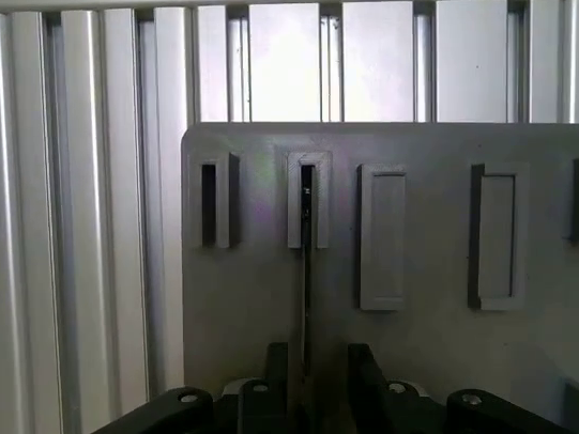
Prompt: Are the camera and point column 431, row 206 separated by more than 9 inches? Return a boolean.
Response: False

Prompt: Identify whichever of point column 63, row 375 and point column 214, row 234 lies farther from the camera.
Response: Point column 63, row 375

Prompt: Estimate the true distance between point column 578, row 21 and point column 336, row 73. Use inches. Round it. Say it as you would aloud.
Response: Four inches

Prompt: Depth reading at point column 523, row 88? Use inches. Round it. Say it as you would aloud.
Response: Seven inches

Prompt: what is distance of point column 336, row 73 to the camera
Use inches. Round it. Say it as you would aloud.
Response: Seven inches

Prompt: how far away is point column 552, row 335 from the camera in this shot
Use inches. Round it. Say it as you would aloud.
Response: Seven inches

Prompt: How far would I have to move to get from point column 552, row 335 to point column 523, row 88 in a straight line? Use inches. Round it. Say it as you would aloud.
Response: Four inches

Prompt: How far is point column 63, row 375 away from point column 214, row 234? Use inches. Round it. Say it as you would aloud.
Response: Four inches

